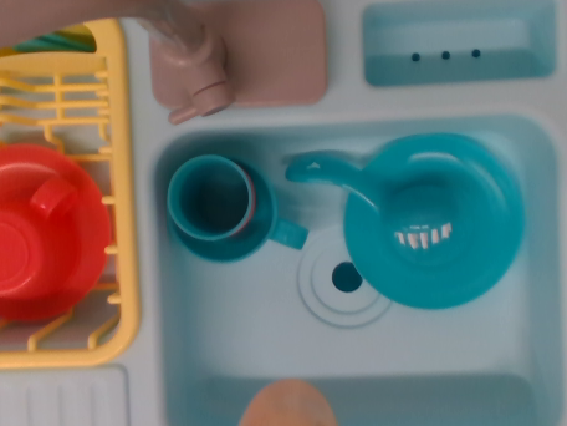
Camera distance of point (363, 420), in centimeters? 42.4cm
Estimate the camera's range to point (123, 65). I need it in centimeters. 37.6cm
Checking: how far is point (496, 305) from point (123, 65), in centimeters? 24.3cm
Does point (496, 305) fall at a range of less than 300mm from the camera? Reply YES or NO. NO
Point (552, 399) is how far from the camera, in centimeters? 39.8cm
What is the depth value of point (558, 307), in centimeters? 38.2cm
